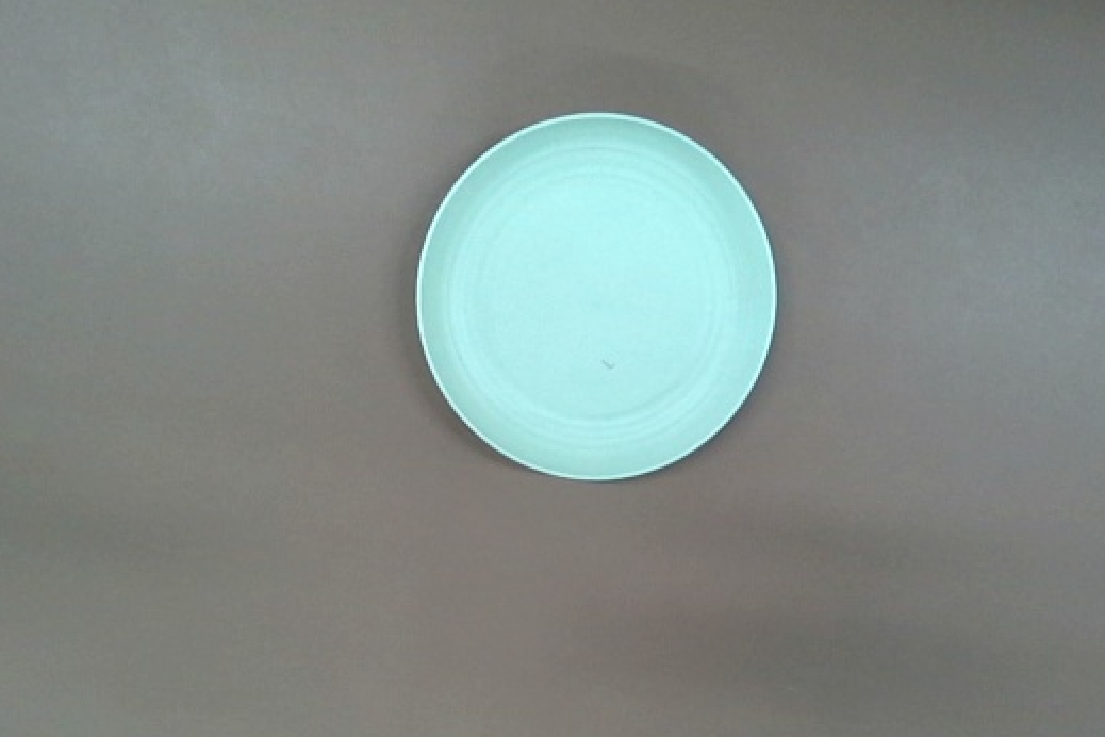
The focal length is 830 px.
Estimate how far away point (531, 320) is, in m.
0.537
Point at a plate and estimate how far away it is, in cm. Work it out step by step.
Pixel: (597, 265)
Opposite edges: (597, 113), (597, 478)
Size in pixels = 478 - 113 = 365 px
Real size ~ 22.8 cm
Distance from the camera = focal length * real size / size in pixels = 830 * 22.8 / 365 = 51.8 cm
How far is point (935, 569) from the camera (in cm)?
59.3
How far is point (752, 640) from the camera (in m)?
0.599
